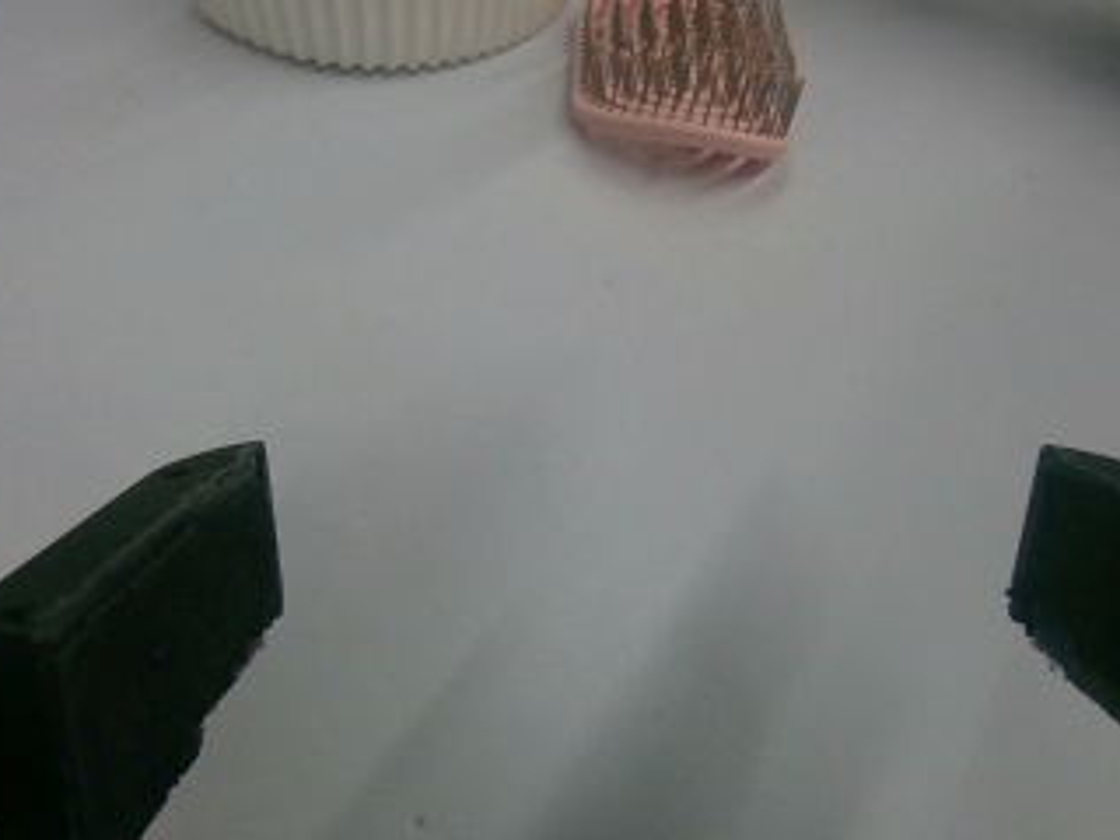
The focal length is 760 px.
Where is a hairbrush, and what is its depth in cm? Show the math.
Pixel: (691, 82)
Opposite edges: (572, 84), (799, 84)
Apparent span = 799 - 572 = 227 px
True span ≈ 8.0 cm
Distance = focal length * true span / apparent span = 760 * 8.0 / 227 = 26.8 cm
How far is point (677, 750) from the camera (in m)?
0.14
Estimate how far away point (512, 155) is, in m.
0.23
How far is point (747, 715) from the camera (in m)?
0.14
